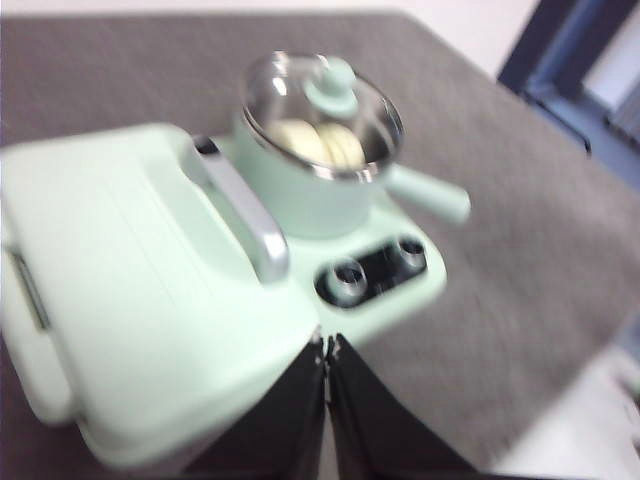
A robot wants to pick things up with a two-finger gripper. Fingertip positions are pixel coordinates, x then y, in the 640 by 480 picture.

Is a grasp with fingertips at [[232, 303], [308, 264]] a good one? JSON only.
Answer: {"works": false, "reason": "off_balance"}

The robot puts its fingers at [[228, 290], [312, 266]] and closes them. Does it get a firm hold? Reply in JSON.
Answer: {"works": false, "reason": "off_balance"}

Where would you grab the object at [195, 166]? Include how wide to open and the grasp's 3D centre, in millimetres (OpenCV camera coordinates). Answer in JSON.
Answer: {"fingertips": [[191, 224], [271, 207]], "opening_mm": 69, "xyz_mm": [-76, -20, 367]}

